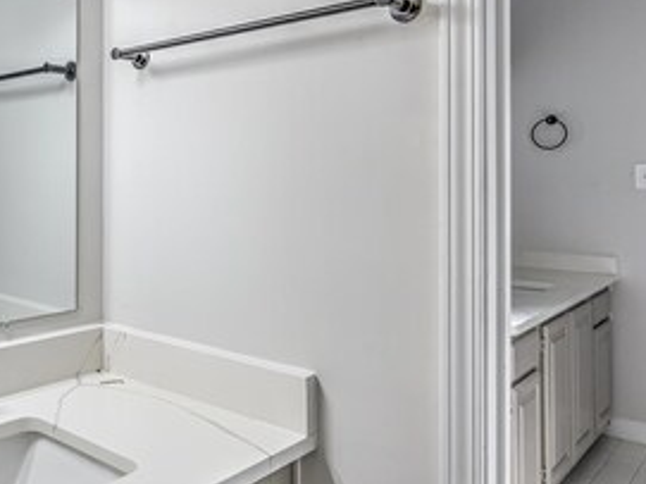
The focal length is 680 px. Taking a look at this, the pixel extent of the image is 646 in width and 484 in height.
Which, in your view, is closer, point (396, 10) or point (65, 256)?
point (396, 10)

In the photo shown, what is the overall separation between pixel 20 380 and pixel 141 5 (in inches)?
35.6

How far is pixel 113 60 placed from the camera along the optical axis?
1.57 metres

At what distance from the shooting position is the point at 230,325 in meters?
1.45

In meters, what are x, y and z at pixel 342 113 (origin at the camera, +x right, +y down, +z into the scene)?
(0.03, -0.24, 1.27)

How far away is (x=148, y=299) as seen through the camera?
61.9 inches

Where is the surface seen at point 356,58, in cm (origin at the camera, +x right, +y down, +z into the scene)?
(5, -33, 125)

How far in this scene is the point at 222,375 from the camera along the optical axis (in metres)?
1.43

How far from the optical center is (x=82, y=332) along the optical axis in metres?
1.57

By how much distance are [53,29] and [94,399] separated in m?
0.86

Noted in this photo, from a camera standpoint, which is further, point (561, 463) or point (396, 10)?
point (561, 463)

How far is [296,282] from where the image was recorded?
1348 millimetres

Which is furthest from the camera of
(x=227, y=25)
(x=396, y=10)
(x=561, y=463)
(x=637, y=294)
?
(x=637, y=294)

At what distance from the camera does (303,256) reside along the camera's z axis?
1334 millimetres

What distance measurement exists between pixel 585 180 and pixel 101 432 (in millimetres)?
2833

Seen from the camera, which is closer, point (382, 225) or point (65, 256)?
point (382, 225)

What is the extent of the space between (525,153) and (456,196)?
2657 mm

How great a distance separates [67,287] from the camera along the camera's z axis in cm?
156

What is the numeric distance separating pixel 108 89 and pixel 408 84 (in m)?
0.77

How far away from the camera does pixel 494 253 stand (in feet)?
3.95

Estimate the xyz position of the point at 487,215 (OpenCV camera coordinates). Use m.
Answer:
(0.25, -0.05, 1.18)

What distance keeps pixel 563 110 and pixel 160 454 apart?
2.92 meters

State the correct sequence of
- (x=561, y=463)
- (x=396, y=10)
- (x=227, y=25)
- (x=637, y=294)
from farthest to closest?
(x=637, y=294)
(x=561, y=463)
(x=227, y=25)
(x=396, y=10)
